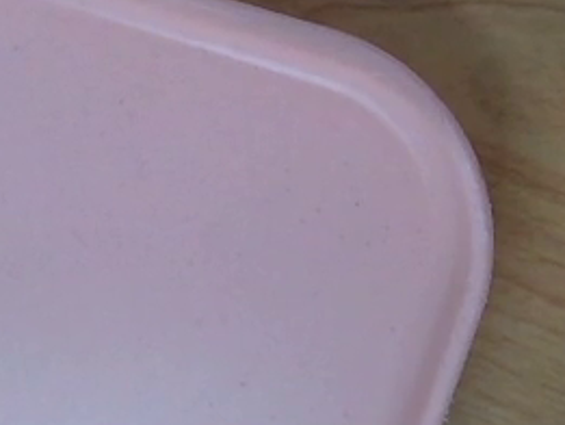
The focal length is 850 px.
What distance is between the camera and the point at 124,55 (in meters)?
0.158

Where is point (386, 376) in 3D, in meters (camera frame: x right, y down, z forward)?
(0.017, 0.028, 0.153)

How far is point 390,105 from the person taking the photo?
0.467ft

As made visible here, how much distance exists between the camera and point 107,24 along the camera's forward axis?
0.518ft

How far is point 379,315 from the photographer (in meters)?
0.152

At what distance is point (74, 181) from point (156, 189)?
17 mm

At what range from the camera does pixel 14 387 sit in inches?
6.75

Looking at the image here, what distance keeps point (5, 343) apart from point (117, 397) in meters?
0.026

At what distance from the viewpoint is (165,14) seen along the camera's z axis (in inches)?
5.93

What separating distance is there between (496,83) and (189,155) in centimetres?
5.6

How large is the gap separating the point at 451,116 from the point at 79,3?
0.074 metres

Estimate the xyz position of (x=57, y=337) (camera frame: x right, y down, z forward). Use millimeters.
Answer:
(-45, 24, 168)

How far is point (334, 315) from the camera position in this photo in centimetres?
15.4

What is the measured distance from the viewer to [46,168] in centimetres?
16.4

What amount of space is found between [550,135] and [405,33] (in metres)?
0.029

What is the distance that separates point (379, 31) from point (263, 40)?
0.067 feet

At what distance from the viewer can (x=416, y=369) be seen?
150 mm

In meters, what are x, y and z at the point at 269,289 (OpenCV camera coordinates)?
(-0.003, 0.013, 0.156)
